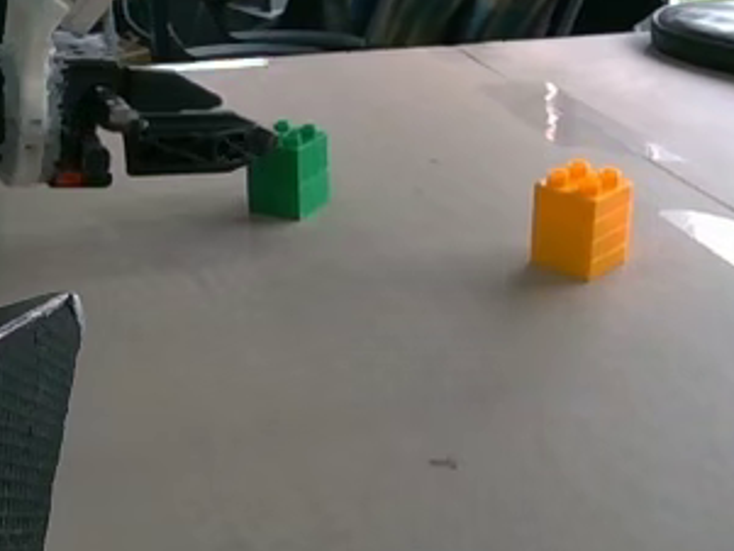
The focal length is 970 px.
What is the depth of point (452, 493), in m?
0.279
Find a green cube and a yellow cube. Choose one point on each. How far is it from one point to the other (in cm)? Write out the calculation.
Green cube: pixel (288, 181), depth ~ 46.7 cm
Yellow cube: pixel (581, 218), depth ~ 39.5 cm
Offset across the image ~ 12.4 cm
Depth offset = 46.7 - 39.5 = 7.2 cm
Straight-line distance = sqrt(offset across the image**2 + depth offset**2) = sqrt(12.4**2 + 7.2**2) = 14.3 cm
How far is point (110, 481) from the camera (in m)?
0.290
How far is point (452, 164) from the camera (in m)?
0.545
